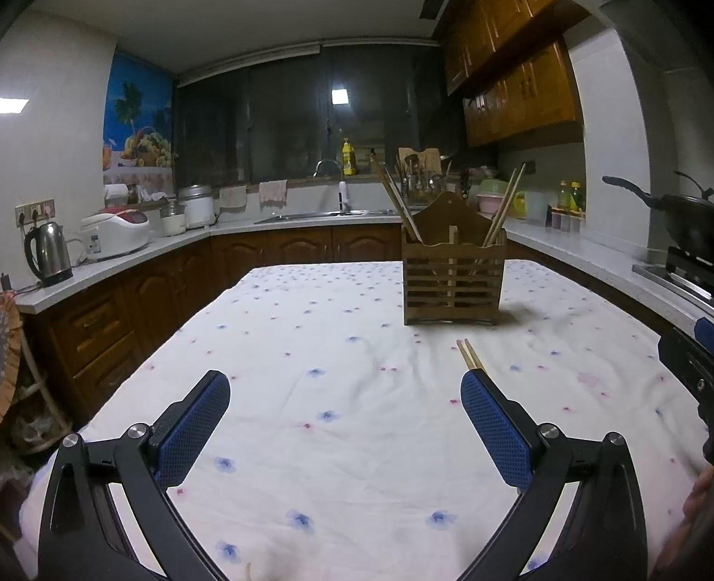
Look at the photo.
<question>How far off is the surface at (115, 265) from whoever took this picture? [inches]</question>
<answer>approximately 29.2 inches</answer>
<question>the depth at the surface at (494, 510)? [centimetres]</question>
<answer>approximately 12.6 centimetres</answer>
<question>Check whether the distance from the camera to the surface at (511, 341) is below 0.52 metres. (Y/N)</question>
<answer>Y</answer>
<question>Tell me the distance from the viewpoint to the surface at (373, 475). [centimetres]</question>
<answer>approximately 17.0 centimetres</answer>
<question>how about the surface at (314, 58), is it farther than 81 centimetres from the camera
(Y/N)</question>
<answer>Y</answer>
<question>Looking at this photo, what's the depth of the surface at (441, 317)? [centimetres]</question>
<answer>approximately 38.9 centimetres</answer>
